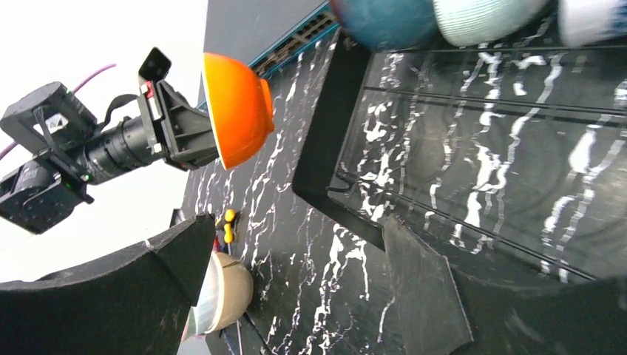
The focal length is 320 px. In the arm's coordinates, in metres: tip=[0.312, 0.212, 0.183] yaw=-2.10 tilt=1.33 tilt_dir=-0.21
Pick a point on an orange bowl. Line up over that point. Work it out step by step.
Orange bowl: pixel (236, 90)
Where the gripper would land: (471, 240)
Error right in the picture: about -0.117 m
Error up in the picture: about 0.134 m
Picture right, in the arm's axes = (cos(yaw), sin(yaw)) = (cos(-2.10), sin(-2.10)) = (-0.505, -0.863)
Picture up, in the arm's axes = (-sin(yaw), cos(yaw)) = (0.863, -0.505)
Move = error right * picture right + error up * picture up = -0.117 * (-0.505, -0.863) + 0.134 * (0.863, -0.505) = (0.175, 0.033) m
New position = tip + move = (0.312, 0.212) + (0.175, 0.033) = (0.487, 0.245) m
Distance to move = sqrt(0.175^2 + 0.033^2) = 0.178 m
Lined up already (within 0.02 m)? 0.178 >= 0.02, so no
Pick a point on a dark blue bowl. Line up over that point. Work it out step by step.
Dark blue bowl: pixel (388, 25)
Where the gripper would land: (471, 240)
Error right in the picture: about 0.006 m (as if seen from straight overhead; perspective puts the point's pixel left of the landing spot)
Error up in the picture: about 0.152 m
Picture right, in the arm's axes = (cos(yaw), sin(yaw)) = (cos(-2.10), sin(-2.10)) = (-0.505, -0.863)
Picture up, in the arm's axes = (-sin(yaw), cos(yaw)) = (0.863, -0.505)
Move = error right * picture right + error up * picture up = 0.006 * (-0.505, -0.863) + 0.152 * (0.863, -0.505) = (0.128, -0.082) m
New position = tip + move = (0.312, 0.212) + (0.128, -0.082) = (0.440, 0.130) m
Distance to move = sqrt(0.128^2 + (-0.082)^2) = 0.152 m
Lined up already (within 0.02 m)? 0.152 >= 0.02, so no
